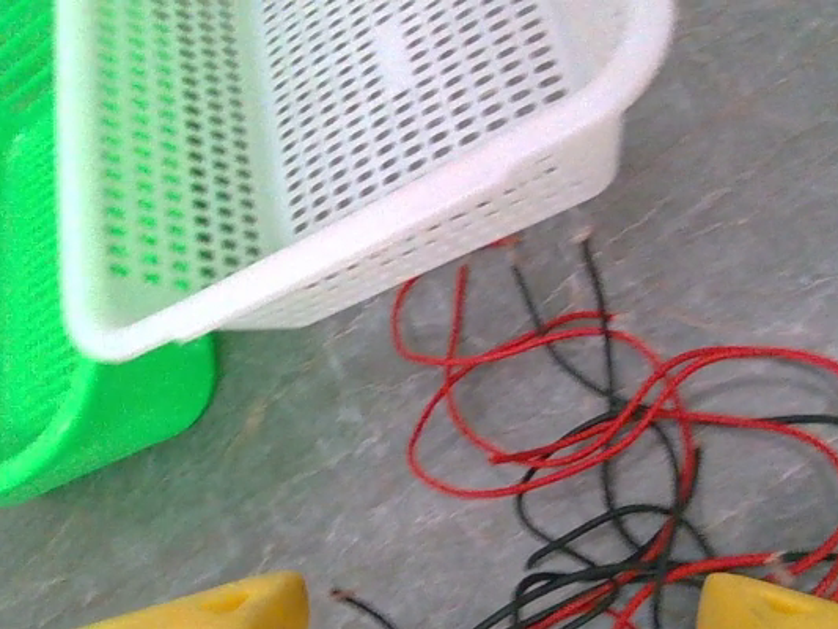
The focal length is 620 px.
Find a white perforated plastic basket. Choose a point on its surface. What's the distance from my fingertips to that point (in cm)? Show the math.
Where the fingertips would meet: at (505, 603), depth ≈ 9.3 cm
White perforated plastic basket: at (271, 161), depth ≈ 36.7 cm
Ahead = object depth - fingertip depth = 36.7 - 9.3 = 27.4 cm
Right of the fingertips ≈ -14.0 cm
Down from the fingertips ≈ -16.2 cm
Straight-line distance = √(ahead² + right² + down²) = √(27.4² + (-14.0)² + (-16.2)²) = 34.8 cm
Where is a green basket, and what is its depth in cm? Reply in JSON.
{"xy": [73, 415], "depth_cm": 25.8}
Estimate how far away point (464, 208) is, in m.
0.19
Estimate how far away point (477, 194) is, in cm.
18.8
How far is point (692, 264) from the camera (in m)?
0.26
